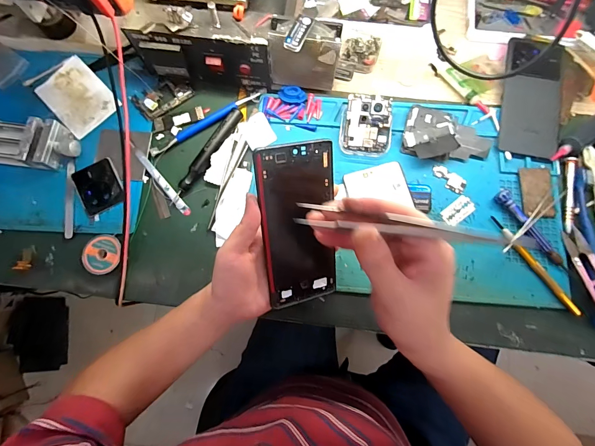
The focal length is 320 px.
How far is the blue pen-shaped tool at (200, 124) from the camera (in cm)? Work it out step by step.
Edge pixels: (149, 153), (263, 92)
Actual size across the line of sight ≈ 16.8 cm
Apparent size = √((263 - 149)² + (153 - 92)²) = 129 px
Depth = focal length × actual size / apparent size = 320 × 16.8 / 129 = 41.7 cm
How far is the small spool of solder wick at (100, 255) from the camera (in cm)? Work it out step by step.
Edge pixels: (100, 234), (100, 275)
Actual size across the line of sight ≈ 4.9 cm
Apparent size = 275 - 234 = 41 px
Depth = focal length × actual size / apparent size = 320 × 4.9 / 41 = 38.2 cm
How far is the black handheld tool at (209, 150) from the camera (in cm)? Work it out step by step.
Edge pixels: (239, 109), (179, 194)
Actual size across the line of sight ≈ 13.2 cm
Apparent size = √((239 - 179)² + (194 - 109)²) = 104 px
Depth = focal length × actual size / apparent size = 320 × 13.2 / 104 = 40.6 cm
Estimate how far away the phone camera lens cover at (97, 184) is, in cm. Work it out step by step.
Edge pixels: (89, 165), (108, 209)
Actual size across the line of sight ≈ 6.1 cm
Apparent size = √((108 - 89)² + (209 - 165)²) = 48 px
Depth = focal length × actual size / apparent size = 320 × 6.1 / 48 = 40.7 cm
